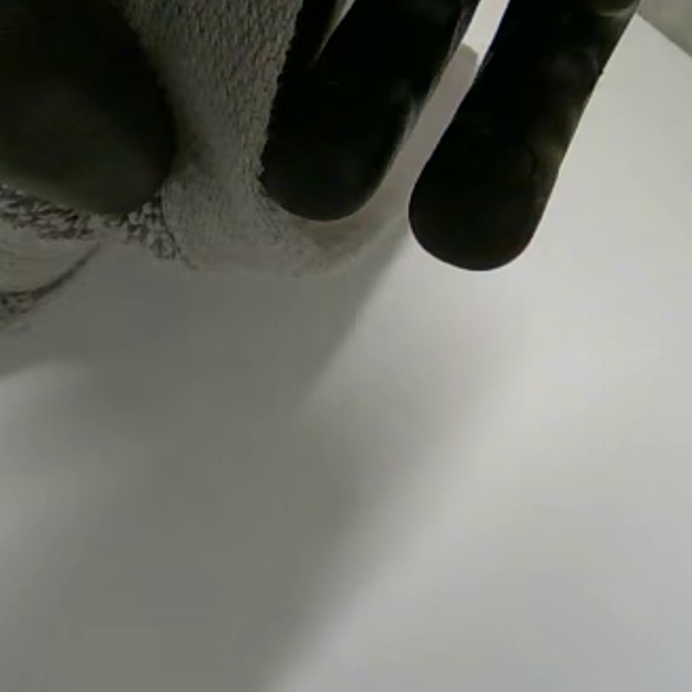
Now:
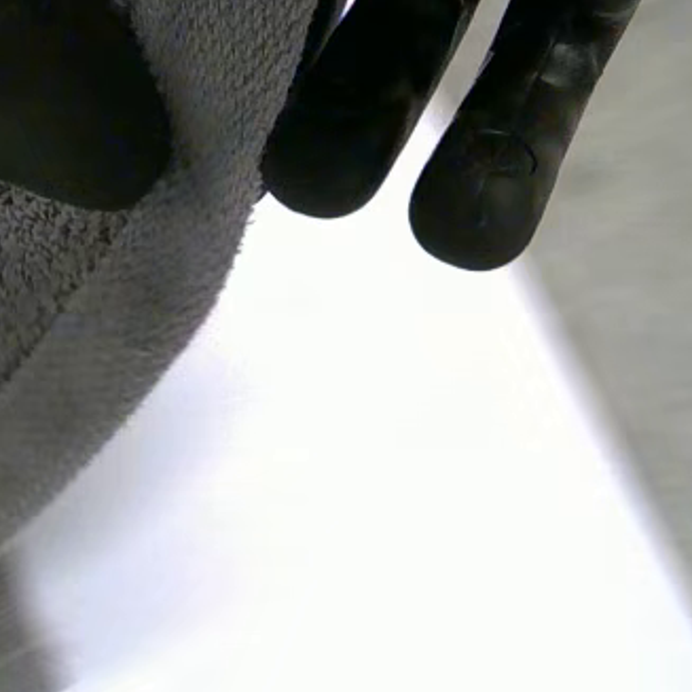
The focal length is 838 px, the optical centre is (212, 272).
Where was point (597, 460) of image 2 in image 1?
out of view
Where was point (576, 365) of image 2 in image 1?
out of view
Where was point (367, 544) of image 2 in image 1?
[566, 203]
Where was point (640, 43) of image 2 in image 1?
out of view
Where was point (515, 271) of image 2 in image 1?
out of view
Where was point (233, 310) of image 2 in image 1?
hidden
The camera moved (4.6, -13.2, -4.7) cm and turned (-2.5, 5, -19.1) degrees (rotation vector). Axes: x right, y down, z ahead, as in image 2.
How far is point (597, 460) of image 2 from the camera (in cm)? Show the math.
Same point in image 1: out of view, so can't triangulate
Estimated depth ≈ 60.8 cm
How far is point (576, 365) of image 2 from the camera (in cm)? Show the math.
Same point in image 1: out of view, so can't triangulate
Estimated depth ≈ 64.0 cm
